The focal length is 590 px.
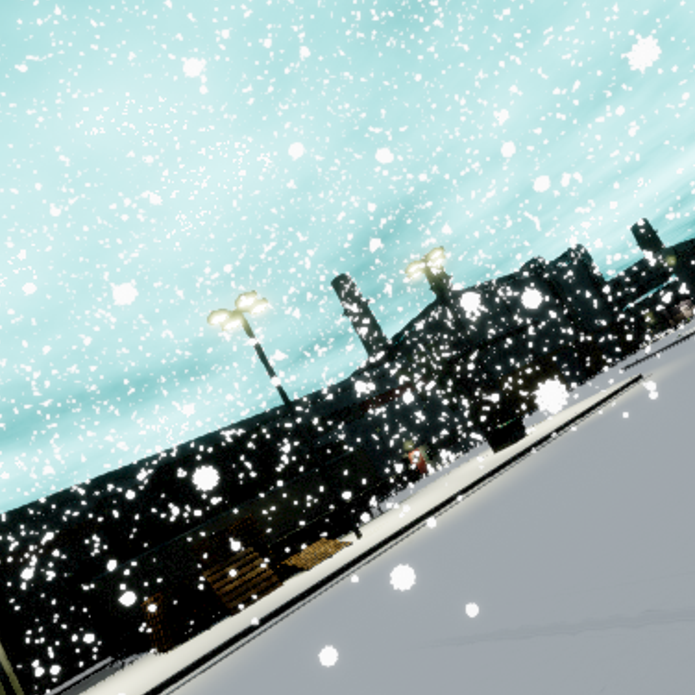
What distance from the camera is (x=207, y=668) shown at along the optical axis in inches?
491

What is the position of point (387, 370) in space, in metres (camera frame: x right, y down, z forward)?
(3.99, 2.62, 56.90)

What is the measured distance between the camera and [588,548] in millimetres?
6343

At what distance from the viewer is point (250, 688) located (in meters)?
8.53

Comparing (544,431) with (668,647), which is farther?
(544,431)

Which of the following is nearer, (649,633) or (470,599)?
(649,633)

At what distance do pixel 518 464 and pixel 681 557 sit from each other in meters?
15.0

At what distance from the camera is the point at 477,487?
1852 centimetres

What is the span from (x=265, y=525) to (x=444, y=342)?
42.3 meters

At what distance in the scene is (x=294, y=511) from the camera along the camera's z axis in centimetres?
2951

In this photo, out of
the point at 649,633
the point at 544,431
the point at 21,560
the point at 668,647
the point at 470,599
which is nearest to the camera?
the point at 668,647

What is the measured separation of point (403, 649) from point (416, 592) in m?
2.58

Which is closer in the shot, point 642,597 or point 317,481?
point 642,597

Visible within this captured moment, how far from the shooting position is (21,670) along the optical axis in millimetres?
33623

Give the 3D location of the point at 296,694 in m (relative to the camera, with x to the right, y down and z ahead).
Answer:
(-0.63, 4.33, 6.90)

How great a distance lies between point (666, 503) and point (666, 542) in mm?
1301

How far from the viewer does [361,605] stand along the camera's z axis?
1023 centimetres

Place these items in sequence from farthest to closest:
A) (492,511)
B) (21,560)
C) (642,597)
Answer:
(21,560)
(492,511)
(642,597)

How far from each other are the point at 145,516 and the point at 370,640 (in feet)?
93.1

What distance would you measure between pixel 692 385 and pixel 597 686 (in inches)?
558

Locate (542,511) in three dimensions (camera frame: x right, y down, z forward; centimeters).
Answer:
(340, 288, 977)

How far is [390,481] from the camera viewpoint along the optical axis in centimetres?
2868

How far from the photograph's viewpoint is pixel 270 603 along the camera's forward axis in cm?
1593
